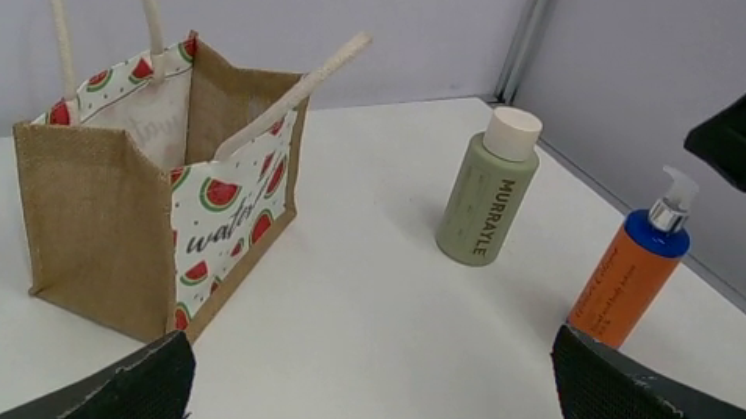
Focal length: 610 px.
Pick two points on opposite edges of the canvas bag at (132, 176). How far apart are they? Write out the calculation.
True size ≈ 25.7 cm
Endpoints: (76, 311), (193, 33)
Size in the image = √((193 − 76)² + (311 − 33)²) = 302 px
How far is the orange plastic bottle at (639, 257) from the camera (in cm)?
49.9
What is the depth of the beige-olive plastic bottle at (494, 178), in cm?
60.3
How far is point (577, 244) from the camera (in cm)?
71.0
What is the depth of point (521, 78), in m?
0.99
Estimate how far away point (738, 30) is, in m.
0.71
